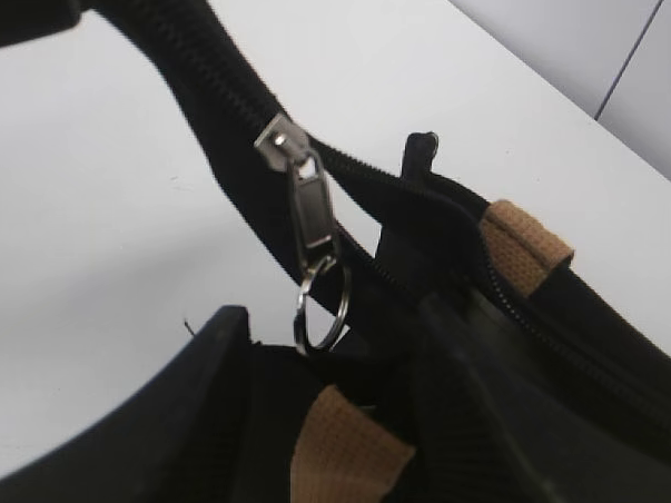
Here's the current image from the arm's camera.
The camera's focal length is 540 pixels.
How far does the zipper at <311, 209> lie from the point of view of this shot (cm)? It's about 12.0 cm away.
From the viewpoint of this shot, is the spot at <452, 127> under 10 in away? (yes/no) No.
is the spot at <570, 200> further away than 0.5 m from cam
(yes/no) No.
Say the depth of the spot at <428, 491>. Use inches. I'd estimate 5.3 in.
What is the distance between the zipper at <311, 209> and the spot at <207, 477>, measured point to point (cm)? Estimated: 5.7 cm.
